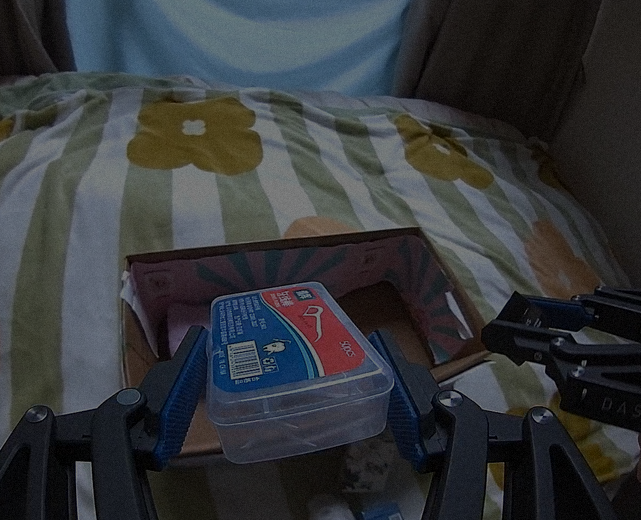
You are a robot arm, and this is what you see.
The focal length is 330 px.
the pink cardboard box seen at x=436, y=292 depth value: 0.36 meters
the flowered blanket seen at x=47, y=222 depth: 0.31 meters
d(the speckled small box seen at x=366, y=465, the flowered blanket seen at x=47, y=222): 0.46 meters
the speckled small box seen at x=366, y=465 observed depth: 0.27 meters
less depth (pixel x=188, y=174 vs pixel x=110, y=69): Pixel x=188, y=174
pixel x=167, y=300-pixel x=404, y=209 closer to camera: Pixel x=167, y=300
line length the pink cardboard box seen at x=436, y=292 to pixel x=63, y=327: 0.41 meters
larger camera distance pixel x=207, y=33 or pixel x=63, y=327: Pixel x=207, y=33
